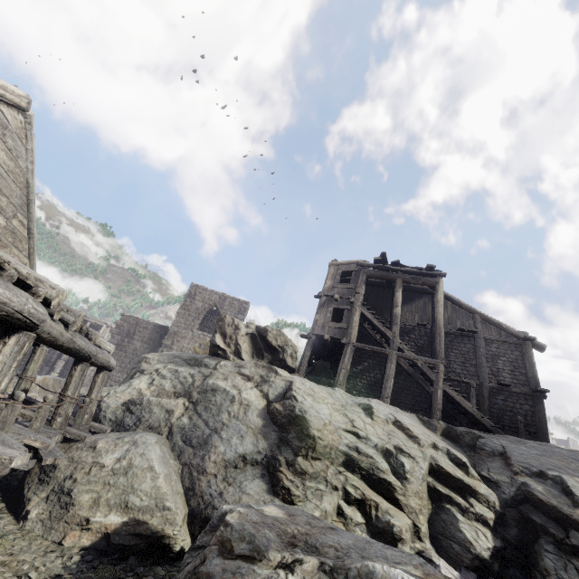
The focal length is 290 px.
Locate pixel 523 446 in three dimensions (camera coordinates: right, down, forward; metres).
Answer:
(8.58, 5.76, 10.62)

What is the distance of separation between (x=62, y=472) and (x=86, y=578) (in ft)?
8.50

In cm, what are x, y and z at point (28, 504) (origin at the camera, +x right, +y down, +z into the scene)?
(-608, 501, 675)

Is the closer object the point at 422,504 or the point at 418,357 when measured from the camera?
the point at 422,504

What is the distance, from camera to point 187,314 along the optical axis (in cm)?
2697

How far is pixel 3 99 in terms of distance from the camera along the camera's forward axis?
5.70m

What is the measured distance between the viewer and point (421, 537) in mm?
8086

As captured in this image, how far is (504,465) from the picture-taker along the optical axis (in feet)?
32.2

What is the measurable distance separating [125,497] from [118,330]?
2236 cm

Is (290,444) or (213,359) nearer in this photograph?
(290,444)

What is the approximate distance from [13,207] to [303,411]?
9.36 meters

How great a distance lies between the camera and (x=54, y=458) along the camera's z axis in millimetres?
6637

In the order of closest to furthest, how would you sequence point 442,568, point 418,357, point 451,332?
1. point 442,568
2. point 418,357
3. point 451,332

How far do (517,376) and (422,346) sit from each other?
4.87m

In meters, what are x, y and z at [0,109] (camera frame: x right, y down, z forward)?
(-5.75, -3.59, 5.76)

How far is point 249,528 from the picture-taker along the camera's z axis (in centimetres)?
347

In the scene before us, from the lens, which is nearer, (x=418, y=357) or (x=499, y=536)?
(x=499, y=536)

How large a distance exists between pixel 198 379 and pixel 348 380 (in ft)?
30.9

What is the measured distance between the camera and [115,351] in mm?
25609

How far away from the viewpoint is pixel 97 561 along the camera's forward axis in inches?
241

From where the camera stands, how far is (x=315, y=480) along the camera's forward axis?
8.09m

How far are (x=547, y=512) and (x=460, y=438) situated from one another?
3.69 meters

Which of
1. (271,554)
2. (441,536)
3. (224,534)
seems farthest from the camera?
(441,536)
